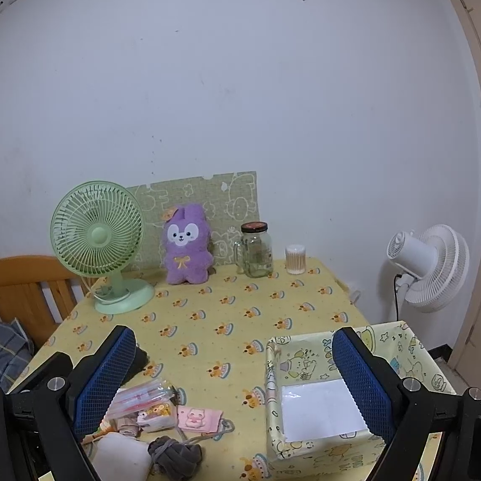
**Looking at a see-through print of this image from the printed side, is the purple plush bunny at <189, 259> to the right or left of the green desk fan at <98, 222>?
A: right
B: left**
A

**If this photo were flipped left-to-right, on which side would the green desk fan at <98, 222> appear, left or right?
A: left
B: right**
B

